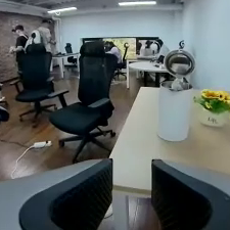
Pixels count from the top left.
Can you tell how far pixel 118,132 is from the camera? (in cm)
approx. 208.5 cm
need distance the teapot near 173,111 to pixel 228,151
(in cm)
approx. 27.0 cm
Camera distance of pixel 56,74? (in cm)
approx. 526.0 cm
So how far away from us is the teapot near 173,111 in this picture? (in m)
approx. 0.556 m
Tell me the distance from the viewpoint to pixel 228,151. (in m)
approx. 0.506 m
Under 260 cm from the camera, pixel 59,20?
no
